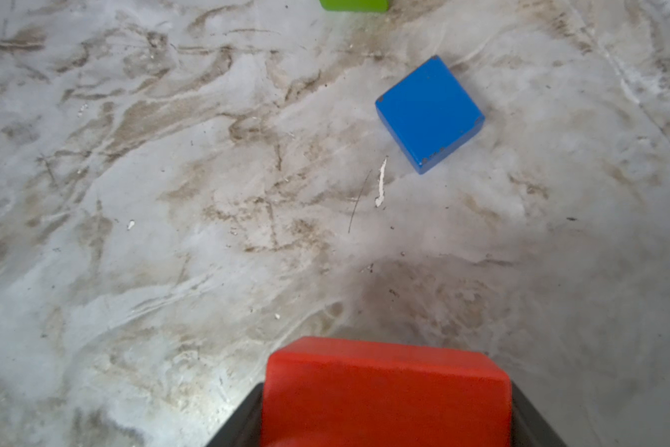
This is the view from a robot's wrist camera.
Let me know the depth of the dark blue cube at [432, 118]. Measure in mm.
123 millimetres.

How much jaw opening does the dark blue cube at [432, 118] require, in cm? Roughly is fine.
3 centimetres.

